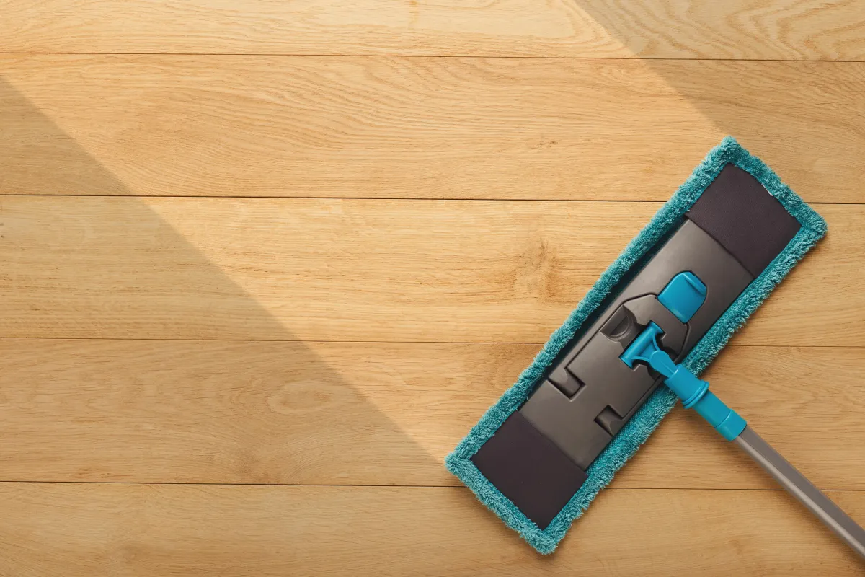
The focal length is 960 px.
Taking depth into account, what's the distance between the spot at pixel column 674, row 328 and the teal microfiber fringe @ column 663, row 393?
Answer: 0.07 metres.
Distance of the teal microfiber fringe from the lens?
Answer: 0.95 metres.
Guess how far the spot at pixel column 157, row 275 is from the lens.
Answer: 0.98 metres.
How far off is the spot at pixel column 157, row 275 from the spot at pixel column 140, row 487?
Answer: 0.21 metres.
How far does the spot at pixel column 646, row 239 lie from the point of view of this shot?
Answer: 0.95 metres.
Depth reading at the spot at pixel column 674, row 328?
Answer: 0.93 metres.
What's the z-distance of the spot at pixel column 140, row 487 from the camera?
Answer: 0.97 metres.
